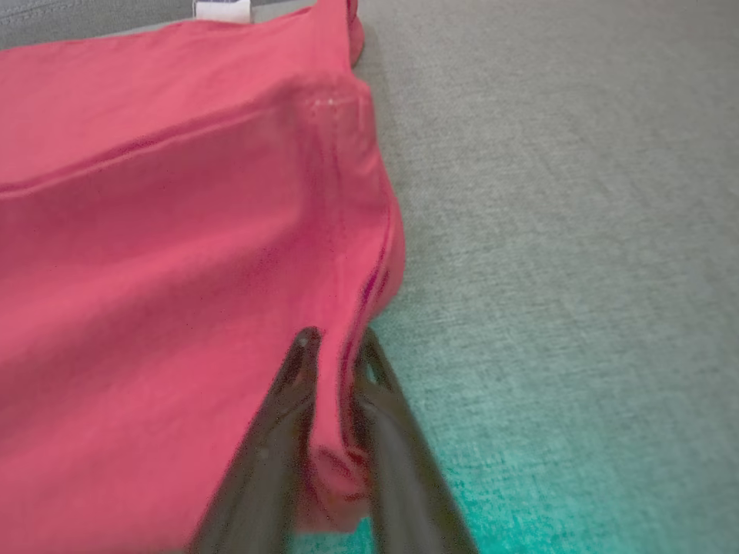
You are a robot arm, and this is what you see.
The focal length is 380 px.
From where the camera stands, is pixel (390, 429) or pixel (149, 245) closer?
Pixel (390, 429)
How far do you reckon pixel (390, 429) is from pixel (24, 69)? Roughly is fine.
~23 centimetres
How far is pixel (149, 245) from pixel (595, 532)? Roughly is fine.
~13 centimetres
